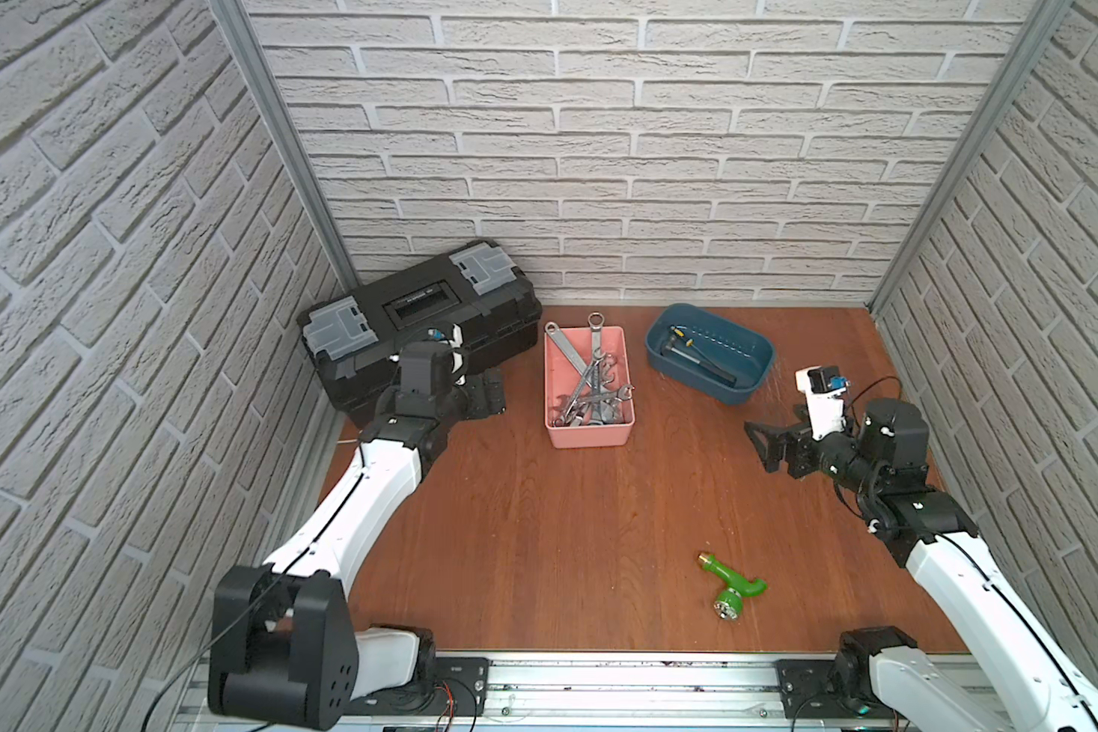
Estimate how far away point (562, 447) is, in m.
1.001
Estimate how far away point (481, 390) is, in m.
0.772
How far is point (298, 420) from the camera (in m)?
1.027
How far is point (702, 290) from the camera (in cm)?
125.4
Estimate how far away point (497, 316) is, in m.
1.003
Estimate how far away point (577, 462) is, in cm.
97.7
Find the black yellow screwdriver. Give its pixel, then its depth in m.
(676, 328), 1.157 m
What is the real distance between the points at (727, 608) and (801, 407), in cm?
31.5
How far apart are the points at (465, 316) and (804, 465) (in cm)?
61.2
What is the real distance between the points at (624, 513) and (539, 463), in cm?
17.8
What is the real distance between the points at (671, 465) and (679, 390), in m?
0.169
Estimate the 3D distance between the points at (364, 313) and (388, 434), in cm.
43.9
